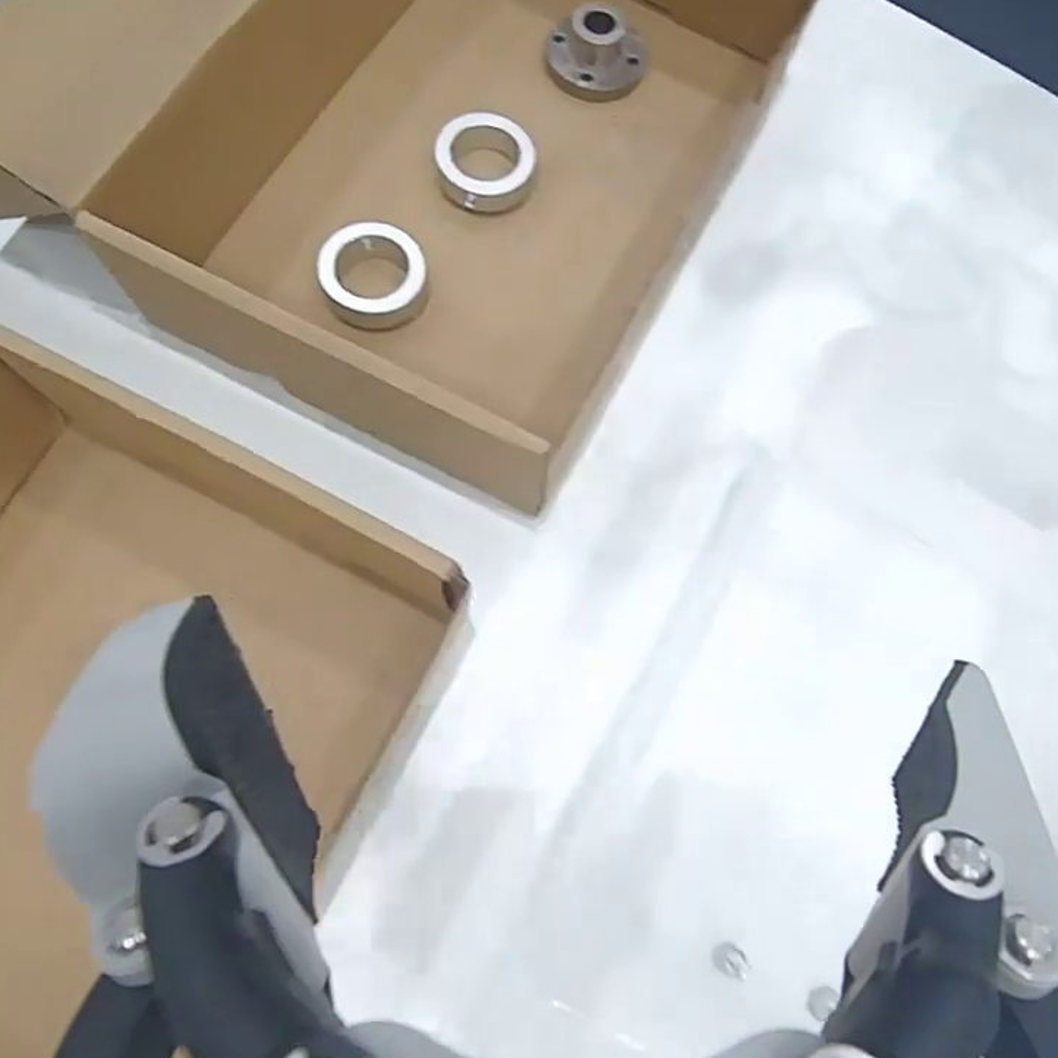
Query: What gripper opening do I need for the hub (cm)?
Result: 5.0
